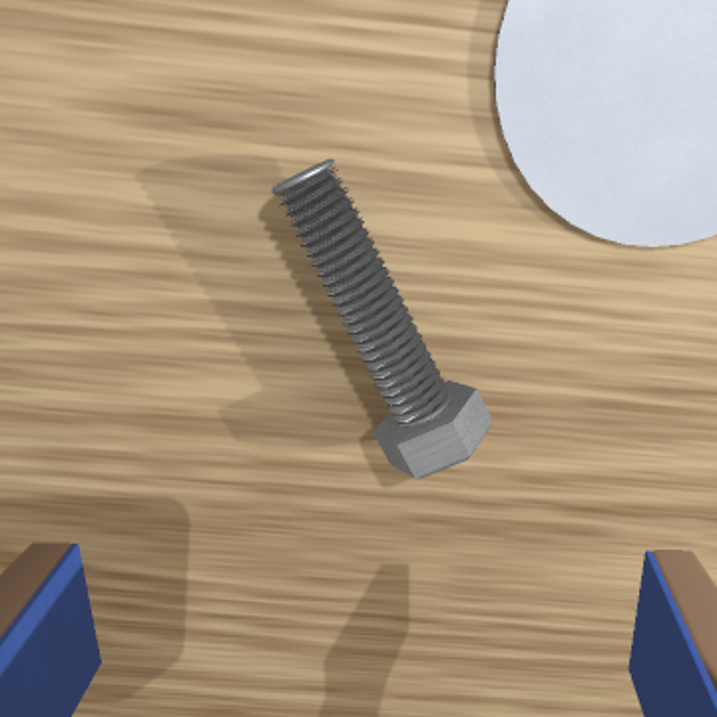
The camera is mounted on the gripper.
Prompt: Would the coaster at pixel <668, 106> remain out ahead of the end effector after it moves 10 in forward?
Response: No

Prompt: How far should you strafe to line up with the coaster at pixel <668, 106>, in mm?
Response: 78 mm right to line up with the coaster at pixel <668, 106>.

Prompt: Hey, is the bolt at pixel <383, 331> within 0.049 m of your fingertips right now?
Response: No

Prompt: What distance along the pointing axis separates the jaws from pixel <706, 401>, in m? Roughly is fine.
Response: I'd say 0.13 m.

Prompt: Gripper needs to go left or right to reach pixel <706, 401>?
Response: Going by the photo, right.

